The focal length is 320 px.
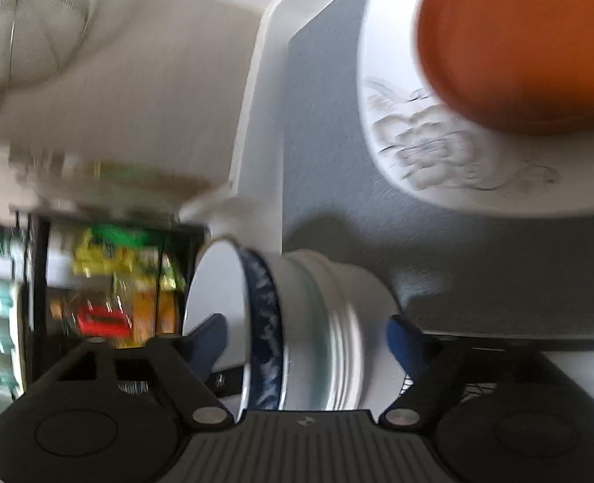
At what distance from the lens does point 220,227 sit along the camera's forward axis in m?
0.52

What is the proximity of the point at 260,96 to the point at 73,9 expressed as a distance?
0.23 metres

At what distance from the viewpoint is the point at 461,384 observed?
0.07m

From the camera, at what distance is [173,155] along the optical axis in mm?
294

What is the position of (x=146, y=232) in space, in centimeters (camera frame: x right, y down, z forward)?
(-26.1, -1.6, 53.3)

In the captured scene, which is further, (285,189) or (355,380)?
(285,189)

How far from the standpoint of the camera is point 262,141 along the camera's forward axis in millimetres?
325

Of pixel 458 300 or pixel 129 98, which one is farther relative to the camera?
pixel 129 98

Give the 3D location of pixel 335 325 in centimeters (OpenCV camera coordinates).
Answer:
(1.6, 3.6, 13.8)

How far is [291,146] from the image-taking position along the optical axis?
1.014ft

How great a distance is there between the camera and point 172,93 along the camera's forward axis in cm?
28.9

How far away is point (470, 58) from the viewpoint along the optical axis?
0.14 m

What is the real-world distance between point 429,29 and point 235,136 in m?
0.22

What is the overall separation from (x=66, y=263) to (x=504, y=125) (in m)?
0.80

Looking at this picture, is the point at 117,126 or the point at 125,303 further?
the point at 125,303

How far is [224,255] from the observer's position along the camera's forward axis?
0.18 m

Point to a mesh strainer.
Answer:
(22, 31)

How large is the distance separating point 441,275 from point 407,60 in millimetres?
128
